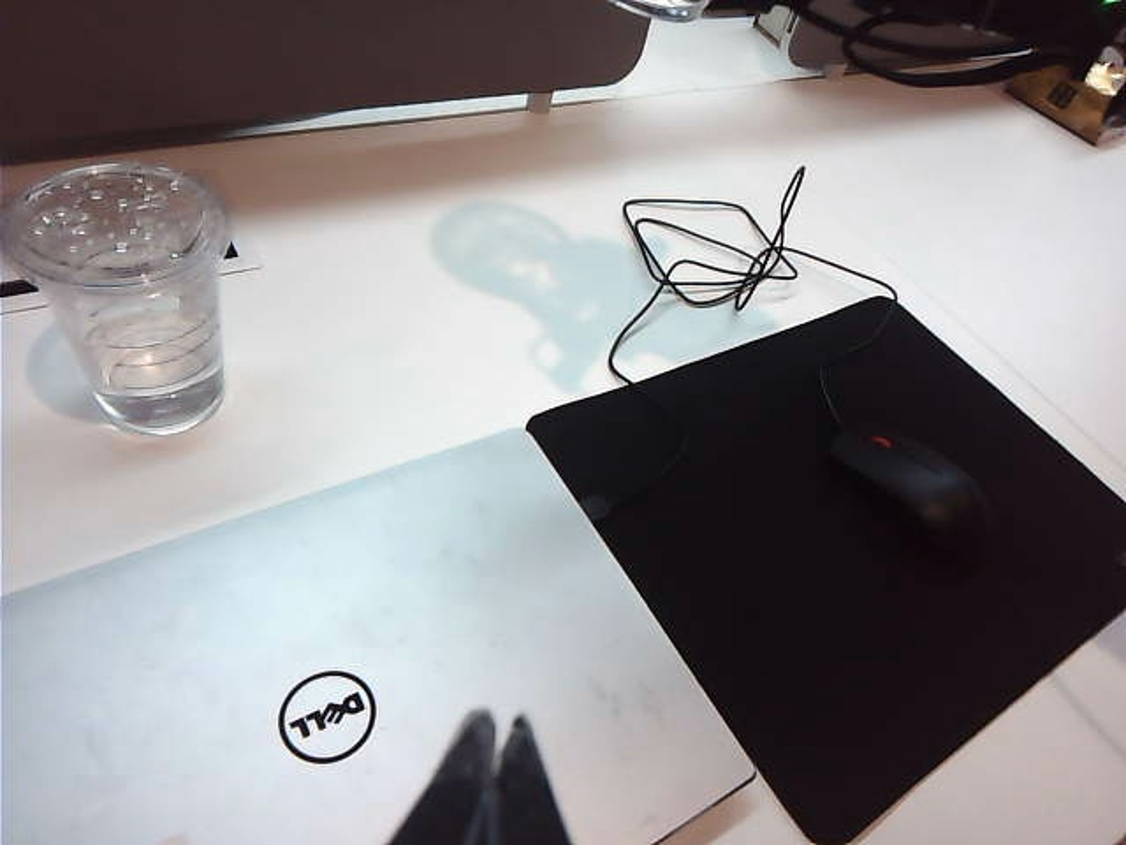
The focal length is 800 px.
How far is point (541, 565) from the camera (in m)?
0.422
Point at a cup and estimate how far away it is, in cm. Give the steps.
Pixel: (124, 242)
Opposite edges: (65, 336), (228, 235)
Apparent span = √((228 − 65)² + (336 − 235)²) = 192 px
Real span ≈ 9.2 cm
Distance = focal length × real span / apparent span = 800 × 9.2 / 192 = 38.3 cm
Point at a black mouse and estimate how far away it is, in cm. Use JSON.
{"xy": [924, 483], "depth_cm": 50.0}
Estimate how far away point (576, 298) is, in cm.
60.2
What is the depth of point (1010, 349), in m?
0.667
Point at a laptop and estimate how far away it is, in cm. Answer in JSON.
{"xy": [264, 676], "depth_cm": 35.7}
